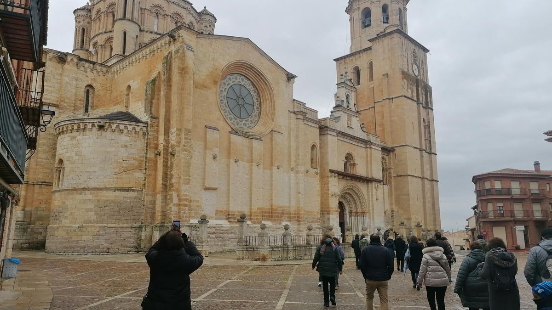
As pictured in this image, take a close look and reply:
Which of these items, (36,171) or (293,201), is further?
(293,201)

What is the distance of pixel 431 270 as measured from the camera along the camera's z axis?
6.65 metres

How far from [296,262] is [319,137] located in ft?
49.4

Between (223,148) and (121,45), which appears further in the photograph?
(121,45)

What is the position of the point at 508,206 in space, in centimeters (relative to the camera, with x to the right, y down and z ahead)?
(2261, 507, 3959)

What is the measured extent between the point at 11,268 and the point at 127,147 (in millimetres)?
11670

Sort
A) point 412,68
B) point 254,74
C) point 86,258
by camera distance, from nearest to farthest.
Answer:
1. point 86,258
2. point 254,74
3. point 412,68

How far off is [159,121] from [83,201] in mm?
5389

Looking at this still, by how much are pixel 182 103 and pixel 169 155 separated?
2.78 meters

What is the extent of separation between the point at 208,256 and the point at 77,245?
6.21 m

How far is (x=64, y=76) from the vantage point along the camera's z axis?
24.1 meters

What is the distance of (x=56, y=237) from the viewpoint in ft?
63.5

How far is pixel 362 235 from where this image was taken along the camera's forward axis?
13781 mm

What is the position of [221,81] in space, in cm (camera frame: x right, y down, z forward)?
(-321, -437, 2414)

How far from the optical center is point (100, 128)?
20.2 metres

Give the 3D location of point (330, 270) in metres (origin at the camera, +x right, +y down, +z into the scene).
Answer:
(1.05, 2.23, 7.85)

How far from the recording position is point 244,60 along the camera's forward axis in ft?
82.2

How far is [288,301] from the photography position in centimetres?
815

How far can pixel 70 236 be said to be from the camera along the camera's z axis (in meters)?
19.1

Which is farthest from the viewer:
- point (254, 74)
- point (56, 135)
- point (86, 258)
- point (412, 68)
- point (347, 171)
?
point (412, 68)

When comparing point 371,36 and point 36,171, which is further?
point 371,36

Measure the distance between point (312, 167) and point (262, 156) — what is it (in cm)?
512

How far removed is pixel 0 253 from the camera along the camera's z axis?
949 cm
